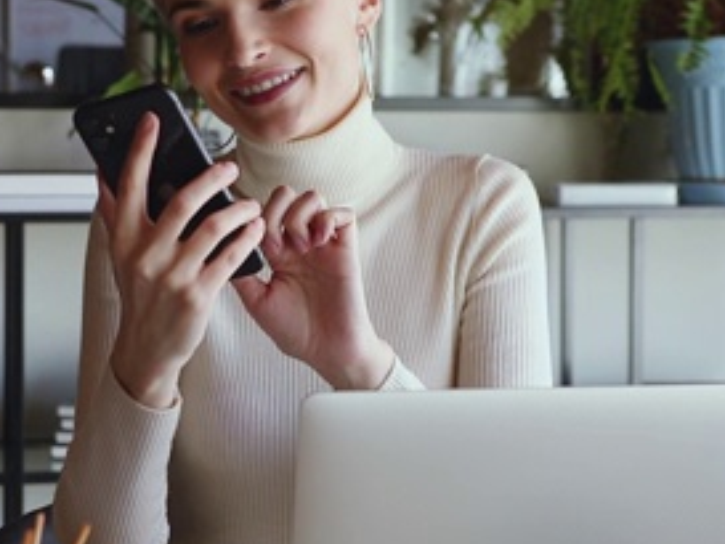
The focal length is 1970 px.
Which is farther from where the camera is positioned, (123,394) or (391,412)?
(123,394)

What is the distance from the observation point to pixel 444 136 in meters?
3.86

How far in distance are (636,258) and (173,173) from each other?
2229 millimetres

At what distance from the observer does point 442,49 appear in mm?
3878

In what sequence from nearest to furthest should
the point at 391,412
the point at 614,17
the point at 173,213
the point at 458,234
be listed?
the point at 391,412, the point at 173,213, the point at 458,234, the point at 614,17

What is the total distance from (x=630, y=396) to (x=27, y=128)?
8.55 feet

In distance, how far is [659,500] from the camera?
1233 mm

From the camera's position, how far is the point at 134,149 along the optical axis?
1668 millimetres

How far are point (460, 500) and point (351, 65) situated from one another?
939mm

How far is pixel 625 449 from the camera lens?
1222mm

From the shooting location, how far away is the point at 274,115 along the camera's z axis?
202 cm

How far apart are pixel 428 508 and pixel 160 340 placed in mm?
507

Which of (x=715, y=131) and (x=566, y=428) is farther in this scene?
(x=715, y=131)

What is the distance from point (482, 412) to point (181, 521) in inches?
34.2

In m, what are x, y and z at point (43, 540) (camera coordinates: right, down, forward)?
(-0.33, 0.27, 2.02)

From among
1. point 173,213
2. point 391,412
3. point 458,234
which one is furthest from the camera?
point 458,234

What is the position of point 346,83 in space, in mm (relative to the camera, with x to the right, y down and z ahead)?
(-17, -199, 2073)

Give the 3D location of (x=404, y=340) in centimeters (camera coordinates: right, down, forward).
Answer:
(4, 7, 206)

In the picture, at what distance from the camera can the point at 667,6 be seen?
366 cm

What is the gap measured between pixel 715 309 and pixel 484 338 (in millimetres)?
2035

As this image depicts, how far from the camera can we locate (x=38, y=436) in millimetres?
3685

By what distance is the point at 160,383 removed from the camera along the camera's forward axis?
172 cm

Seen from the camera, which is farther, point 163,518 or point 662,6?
point 662,6
